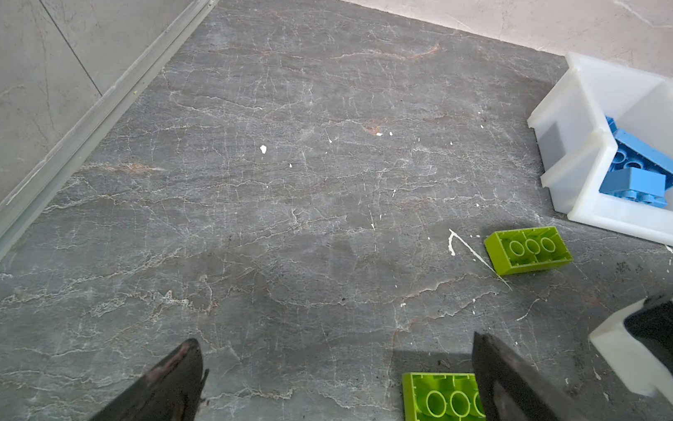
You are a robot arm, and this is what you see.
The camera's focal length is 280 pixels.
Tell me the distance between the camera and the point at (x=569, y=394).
210 mm
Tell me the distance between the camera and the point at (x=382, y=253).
247 mm
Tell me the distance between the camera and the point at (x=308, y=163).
285 mm
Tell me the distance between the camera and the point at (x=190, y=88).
317 mm
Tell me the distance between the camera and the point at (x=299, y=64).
360 mm
